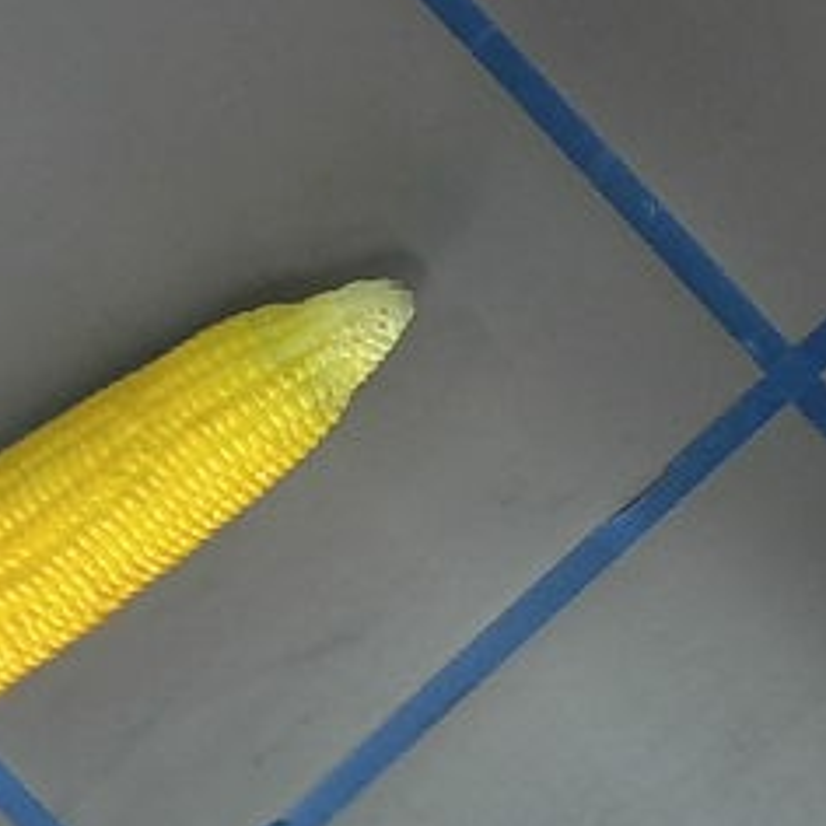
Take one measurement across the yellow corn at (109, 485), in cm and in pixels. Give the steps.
Physical span ≈ 4.8 cm
Edge pixels: (62, 417), (167, 569)
Span in pixels = √((167 − 62)² + (569 − 417)²) = 185 px
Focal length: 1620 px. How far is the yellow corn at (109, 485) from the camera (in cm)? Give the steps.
Distance = focal length × physical span / span in pixels = 1620 × 4.8 / 185 = 42.0 cm
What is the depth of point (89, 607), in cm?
42.1
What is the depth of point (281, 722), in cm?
44.8
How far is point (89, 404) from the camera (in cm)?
41.6
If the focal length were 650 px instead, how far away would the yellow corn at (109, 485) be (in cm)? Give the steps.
Distance = focal length × physical span / span in pixels = 650 × 4.8 / 185 = 16.9 cm
